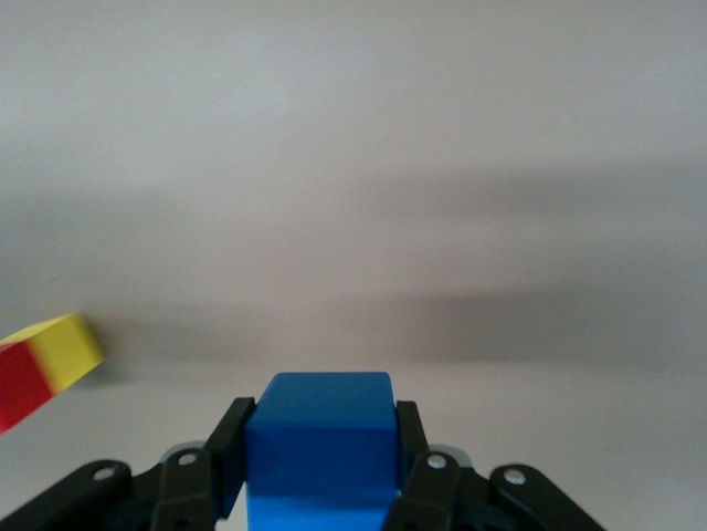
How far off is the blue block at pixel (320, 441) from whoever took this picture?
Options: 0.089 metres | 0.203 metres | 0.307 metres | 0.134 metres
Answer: 0.134 metres
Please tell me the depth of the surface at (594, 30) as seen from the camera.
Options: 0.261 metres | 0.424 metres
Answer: 0.261 metres
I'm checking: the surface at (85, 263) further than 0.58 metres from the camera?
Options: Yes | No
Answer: No
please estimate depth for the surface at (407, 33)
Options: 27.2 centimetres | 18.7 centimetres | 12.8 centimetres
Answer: 27.2 centimetres
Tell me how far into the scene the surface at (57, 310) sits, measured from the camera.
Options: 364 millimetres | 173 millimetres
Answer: 364 millimetres
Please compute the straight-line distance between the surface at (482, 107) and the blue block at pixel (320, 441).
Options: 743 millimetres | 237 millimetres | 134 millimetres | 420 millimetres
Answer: 237 millimetres
